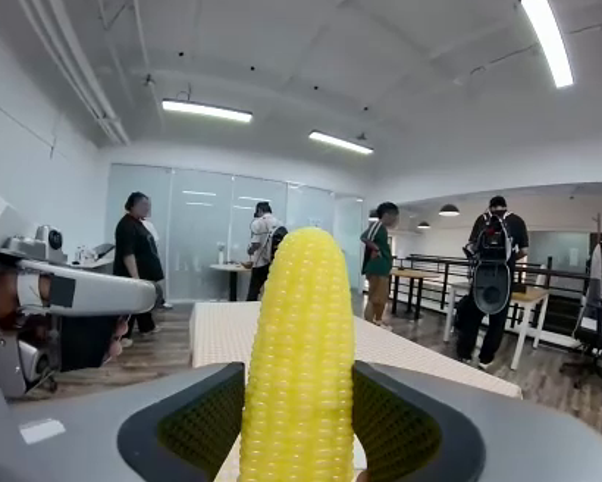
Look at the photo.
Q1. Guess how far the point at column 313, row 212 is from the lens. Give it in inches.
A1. approximately 182.9 in

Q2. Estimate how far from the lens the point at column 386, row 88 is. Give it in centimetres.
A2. approximately 317.3 cm

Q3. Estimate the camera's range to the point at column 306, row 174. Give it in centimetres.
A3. approximately 455.1 cm

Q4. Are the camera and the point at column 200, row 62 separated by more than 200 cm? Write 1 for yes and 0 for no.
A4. 1

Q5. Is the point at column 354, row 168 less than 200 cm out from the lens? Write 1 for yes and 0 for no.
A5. 0

